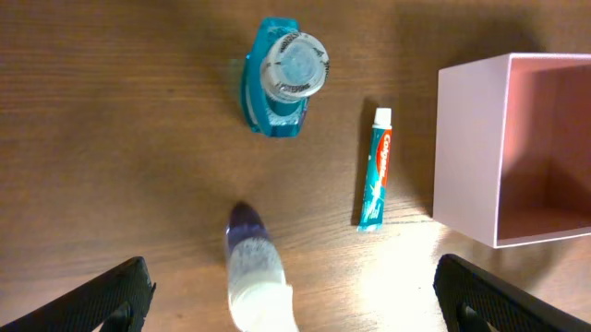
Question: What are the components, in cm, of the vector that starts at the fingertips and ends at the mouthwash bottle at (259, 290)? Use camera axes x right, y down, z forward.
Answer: [-2.6, 5.6, 12.1]

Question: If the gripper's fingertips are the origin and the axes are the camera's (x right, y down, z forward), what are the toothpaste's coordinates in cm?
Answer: [9.1, -2.3, 24.5]

